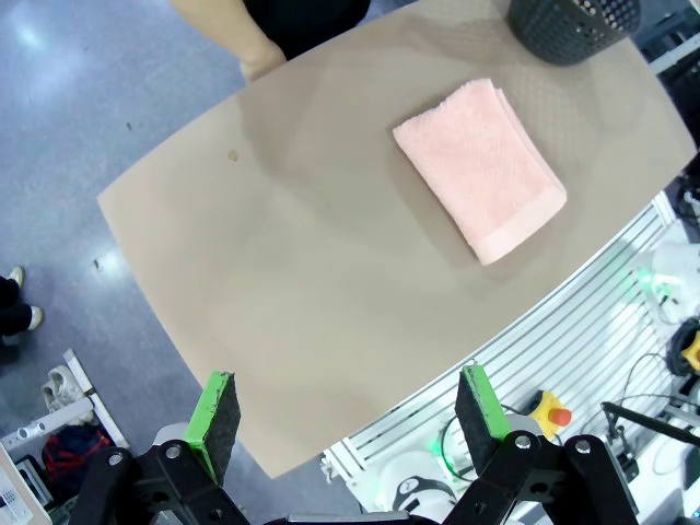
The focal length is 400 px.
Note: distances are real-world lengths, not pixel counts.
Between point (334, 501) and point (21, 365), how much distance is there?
166.1 centimetres

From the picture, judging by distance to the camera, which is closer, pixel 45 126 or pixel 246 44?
pixel 246 44

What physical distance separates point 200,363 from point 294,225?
0.920 feet

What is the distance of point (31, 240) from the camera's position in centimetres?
147.7

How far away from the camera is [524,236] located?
582 millimetres

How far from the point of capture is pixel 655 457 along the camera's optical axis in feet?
2.562

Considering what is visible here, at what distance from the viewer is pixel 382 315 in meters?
0.636

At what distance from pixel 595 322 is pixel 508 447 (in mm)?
886

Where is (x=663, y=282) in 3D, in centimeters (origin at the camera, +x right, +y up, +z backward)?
(77.2, -3.2, -75.6)

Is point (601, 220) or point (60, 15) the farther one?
point (60, 15)

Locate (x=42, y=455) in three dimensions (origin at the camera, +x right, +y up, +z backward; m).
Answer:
(-1.500, -0.911, -1.366)

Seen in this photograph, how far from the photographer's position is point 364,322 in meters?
0.634

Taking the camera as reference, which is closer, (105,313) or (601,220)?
(601,220)

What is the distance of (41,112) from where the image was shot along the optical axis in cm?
149.5

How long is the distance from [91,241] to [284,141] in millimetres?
1334

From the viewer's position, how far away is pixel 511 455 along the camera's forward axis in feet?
0.295

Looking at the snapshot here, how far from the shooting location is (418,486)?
0.633m

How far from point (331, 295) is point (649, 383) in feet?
2.850

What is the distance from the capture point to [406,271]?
25.16 inches

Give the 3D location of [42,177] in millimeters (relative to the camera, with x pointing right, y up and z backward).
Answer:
(-1493, 447, -1488)

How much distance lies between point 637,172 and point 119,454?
0.922 metres

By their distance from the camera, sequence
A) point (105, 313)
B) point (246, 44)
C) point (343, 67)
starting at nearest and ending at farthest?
point (246, 44) < point (343, 67) < point (105, 313)

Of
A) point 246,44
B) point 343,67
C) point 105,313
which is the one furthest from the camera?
point 105,313
